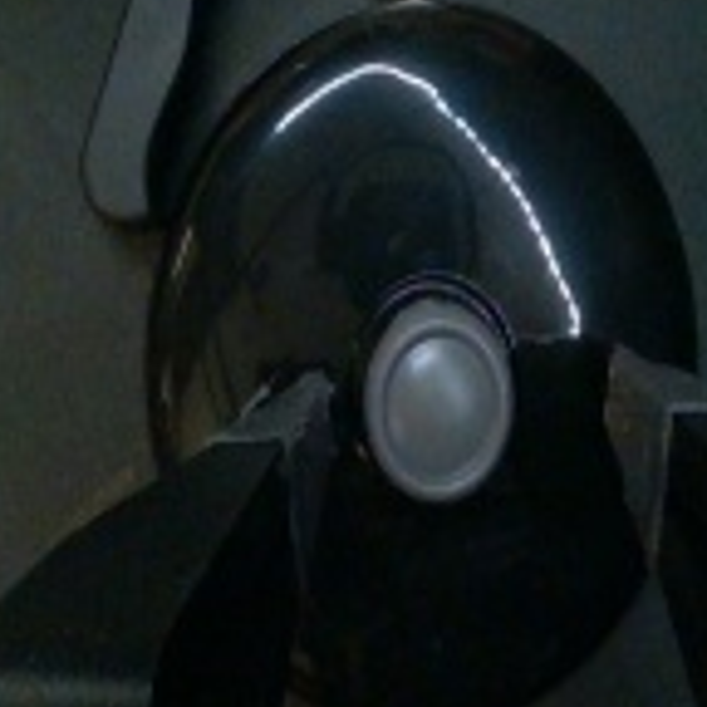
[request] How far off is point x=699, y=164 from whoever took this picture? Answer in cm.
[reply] ~14.2 cm.
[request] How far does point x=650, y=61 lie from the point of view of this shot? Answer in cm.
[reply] ~14.1 cm.
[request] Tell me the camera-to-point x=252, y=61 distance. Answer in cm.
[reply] ~14.3 cm.
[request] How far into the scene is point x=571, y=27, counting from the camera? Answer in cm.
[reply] ~14.1 cm.
